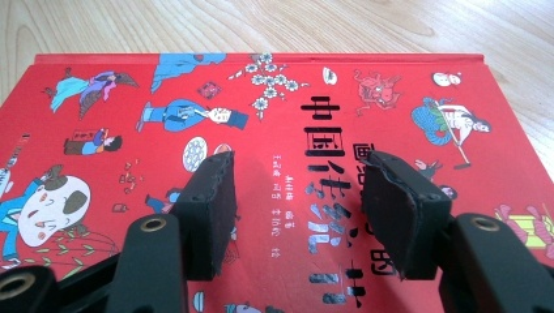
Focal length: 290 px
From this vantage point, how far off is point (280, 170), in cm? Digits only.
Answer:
11.7
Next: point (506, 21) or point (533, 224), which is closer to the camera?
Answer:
point (533, 224)
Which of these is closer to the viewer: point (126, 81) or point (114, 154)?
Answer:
point (114, 154)
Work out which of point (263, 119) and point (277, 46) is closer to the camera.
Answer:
point (263, 119)
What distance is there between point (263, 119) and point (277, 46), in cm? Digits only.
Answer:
6.8
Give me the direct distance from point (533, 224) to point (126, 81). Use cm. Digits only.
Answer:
18.9
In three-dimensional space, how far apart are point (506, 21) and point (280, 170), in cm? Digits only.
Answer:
19.2
